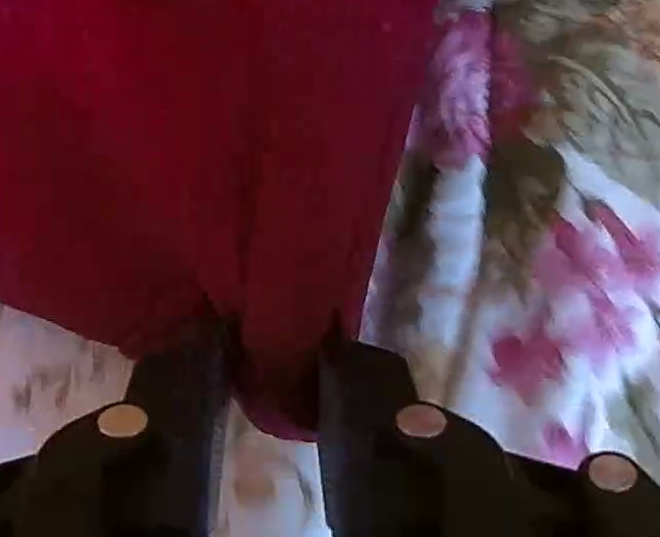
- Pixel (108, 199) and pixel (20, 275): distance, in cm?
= 3.5
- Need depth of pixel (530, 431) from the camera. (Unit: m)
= 0.135
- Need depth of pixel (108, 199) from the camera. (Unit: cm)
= 15.4
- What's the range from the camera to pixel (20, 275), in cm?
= 15.9
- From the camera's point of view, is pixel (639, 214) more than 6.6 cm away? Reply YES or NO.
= YES.
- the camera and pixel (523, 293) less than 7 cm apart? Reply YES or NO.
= NO.
